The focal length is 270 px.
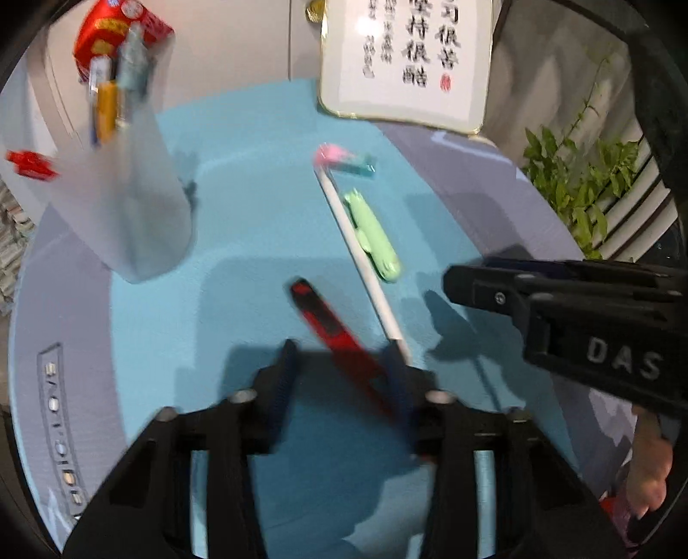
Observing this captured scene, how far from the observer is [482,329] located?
5.51 inches

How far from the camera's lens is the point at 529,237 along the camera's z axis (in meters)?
0.18

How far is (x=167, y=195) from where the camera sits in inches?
4.63

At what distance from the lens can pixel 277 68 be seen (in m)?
0.40

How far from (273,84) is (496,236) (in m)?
0.33

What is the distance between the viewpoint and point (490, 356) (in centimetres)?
13.2

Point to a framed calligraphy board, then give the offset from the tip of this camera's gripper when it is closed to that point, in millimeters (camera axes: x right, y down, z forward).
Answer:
(404,60), offset (62, -261, 66)

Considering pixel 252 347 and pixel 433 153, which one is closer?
pixel 252 347

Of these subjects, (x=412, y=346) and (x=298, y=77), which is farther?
(x=298, y=77)

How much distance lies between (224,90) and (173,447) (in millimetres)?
602

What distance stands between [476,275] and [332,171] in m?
0.14

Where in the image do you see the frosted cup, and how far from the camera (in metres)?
(129, 207), 0.092 metres

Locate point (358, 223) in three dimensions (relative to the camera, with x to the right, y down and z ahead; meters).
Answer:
(0.008, -0.035, 0.158)

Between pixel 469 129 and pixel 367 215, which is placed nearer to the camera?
pixel 367 215

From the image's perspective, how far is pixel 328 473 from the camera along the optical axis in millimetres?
98

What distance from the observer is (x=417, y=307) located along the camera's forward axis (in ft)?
0.47

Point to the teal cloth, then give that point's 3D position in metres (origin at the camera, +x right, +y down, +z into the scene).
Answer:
(258, 224), at (-0.056, -0.036, 0.160)

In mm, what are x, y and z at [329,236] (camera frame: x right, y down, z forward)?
(-10, -27, 160)

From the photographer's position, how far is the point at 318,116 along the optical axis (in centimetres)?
23.3

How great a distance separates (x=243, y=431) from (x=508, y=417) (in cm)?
7.8
